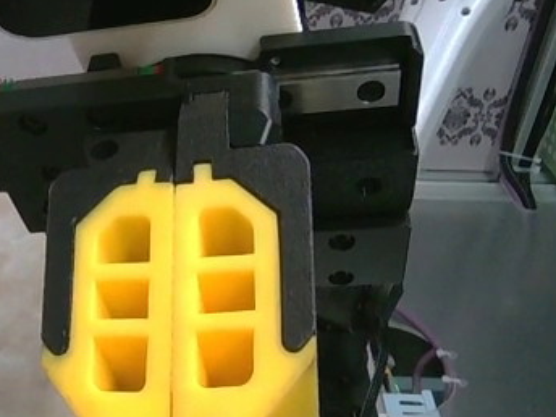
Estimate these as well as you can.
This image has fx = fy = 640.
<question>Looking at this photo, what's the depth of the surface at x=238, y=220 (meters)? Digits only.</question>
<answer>0.121</answer>
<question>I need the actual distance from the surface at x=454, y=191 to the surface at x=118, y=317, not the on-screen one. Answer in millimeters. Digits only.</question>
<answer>680</answer>
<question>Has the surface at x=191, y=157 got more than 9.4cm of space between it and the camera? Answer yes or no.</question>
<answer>Yes</answer>
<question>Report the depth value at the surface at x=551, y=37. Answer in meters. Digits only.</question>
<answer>0.689</answer>
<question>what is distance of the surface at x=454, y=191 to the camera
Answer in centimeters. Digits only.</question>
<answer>76.0</answer>
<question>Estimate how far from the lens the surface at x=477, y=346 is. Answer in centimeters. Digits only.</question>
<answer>55.7</answer>
